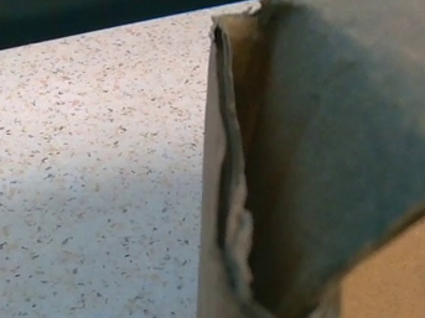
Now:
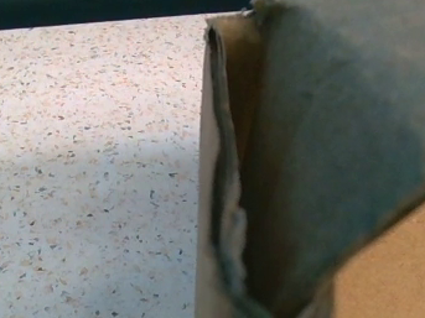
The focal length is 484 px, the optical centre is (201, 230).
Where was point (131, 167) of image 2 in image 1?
out of view
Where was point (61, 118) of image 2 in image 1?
out of view
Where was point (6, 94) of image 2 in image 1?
out of view
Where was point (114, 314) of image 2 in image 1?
out of view
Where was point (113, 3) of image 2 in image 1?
out of view
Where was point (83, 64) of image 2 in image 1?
out of view
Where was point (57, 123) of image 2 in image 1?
out of view
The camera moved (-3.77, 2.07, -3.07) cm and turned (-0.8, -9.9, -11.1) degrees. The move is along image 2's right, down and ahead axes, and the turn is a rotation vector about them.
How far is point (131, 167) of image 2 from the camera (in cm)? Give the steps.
Match in image 1: out of view, so can't triangulate
Depth by eye ≈ 27.0 cm
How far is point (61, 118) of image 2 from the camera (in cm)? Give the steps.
Match in image 1: out of view, so can't triangulate
Depth by eye ≈ 29.0 cm
